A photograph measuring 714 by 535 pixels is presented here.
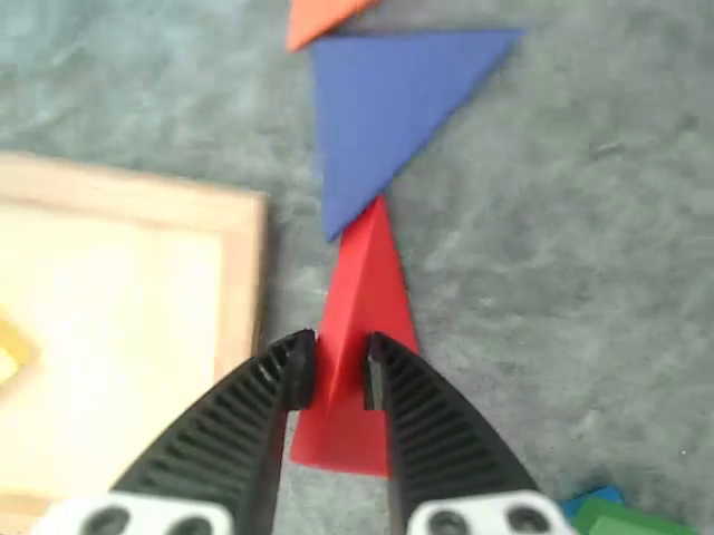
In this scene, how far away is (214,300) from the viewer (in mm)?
138

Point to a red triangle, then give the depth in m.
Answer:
(355, 290), 0.120 m

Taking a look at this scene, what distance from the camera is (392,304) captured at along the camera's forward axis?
132 millimetres

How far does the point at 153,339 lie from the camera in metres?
0.14

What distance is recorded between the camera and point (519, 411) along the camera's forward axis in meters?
0.15

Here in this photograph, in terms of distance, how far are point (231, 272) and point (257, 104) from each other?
0.04m

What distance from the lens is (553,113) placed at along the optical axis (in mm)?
123

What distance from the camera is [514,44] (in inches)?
4.65

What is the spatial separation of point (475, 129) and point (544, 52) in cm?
2.3

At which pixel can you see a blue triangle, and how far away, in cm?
(385,100), 11.9 cm

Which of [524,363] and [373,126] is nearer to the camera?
[373,126]

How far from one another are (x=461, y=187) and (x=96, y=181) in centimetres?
9.0

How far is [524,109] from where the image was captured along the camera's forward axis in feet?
0.41

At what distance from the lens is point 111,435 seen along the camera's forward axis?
15.2cm

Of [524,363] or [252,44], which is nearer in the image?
[252,44]

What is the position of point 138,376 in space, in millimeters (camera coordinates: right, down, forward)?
(-66, 31, 146)

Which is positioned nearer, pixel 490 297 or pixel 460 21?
pixel 460 21

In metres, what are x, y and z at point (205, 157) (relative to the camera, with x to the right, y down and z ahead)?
(-0.041, -0.028, 0.129)

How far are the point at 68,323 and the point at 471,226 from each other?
4.51 inches
